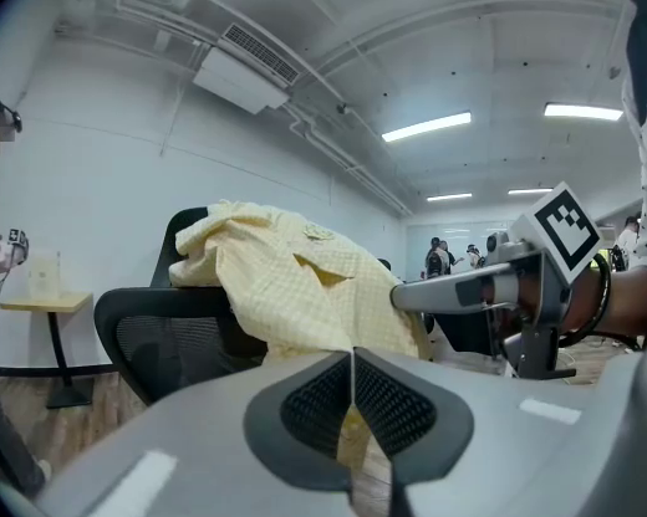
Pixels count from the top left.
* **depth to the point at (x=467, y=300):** 0.12 meters
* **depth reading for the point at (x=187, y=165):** 1.70 meters
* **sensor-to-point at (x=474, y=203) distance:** 4.43 meters
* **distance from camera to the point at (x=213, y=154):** 1.89 meters
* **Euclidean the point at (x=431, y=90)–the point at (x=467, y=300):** 3.53 meters
